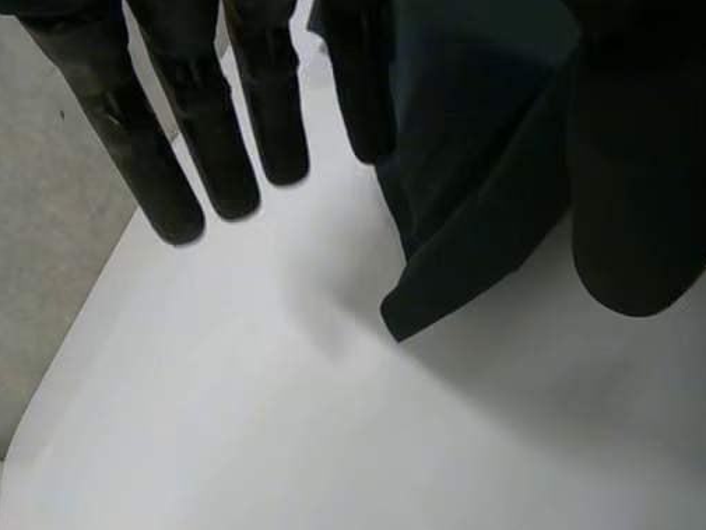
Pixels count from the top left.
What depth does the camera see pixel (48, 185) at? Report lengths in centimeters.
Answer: 53.8 centimeters
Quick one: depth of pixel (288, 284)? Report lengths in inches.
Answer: 14.1 inches
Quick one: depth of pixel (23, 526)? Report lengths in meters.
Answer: 0.449 meters
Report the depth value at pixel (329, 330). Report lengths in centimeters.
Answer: 31.7 centimeters
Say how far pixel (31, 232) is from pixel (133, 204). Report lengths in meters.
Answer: 0.100 meters
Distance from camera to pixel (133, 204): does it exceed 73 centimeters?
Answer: nope
